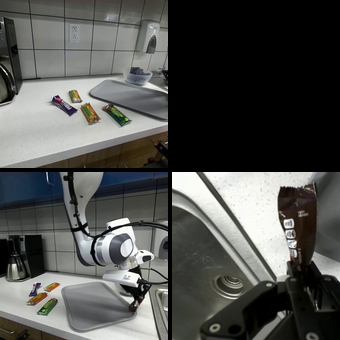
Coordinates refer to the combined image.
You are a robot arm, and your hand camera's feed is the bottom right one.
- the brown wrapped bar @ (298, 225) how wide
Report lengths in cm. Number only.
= 2.6
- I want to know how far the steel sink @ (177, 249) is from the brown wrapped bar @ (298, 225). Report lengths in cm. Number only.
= 39.4
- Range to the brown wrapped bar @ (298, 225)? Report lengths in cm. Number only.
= 12.6
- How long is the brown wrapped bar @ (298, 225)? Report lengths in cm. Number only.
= 6.4
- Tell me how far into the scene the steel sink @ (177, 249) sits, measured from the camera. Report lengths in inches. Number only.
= 16.8
